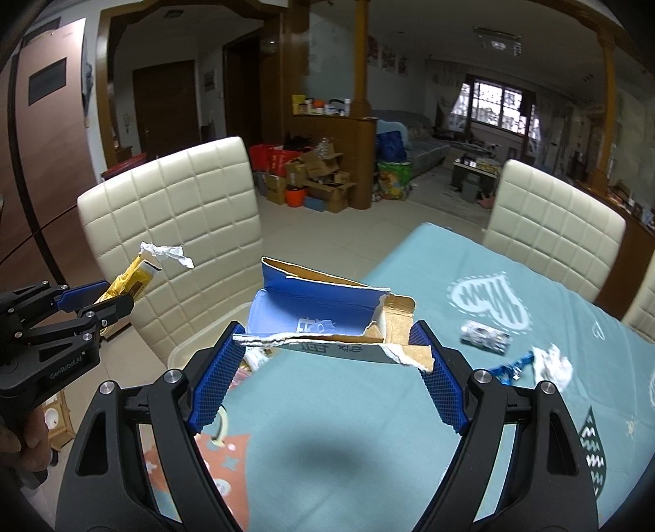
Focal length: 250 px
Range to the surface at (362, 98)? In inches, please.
72.1 in
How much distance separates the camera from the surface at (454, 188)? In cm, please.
297.3 cm
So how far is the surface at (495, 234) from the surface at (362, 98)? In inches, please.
73.7 in
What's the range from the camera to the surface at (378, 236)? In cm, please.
197.0 cm
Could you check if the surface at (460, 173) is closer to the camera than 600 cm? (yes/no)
yes
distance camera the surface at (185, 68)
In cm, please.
256.4 cm
